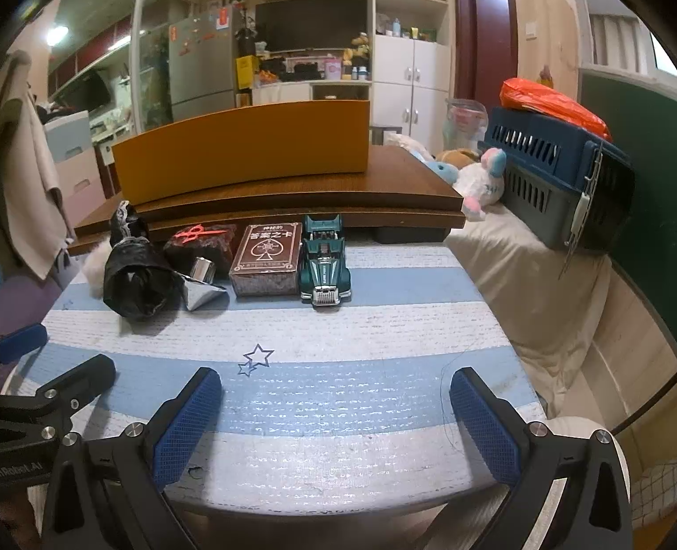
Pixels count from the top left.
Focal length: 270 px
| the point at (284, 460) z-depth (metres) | 0.083 |
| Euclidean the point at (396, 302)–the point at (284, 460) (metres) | 0.105 |
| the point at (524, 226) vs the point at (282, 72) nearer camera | point at (524, 226) |
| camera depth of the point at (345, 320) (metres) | 0.145 |
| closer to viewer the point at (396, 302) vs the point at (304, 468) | point at (304, 468) |
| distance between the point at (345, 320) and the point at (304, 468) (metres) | 0.080 |
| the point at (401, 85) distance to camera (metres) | 1.584 |
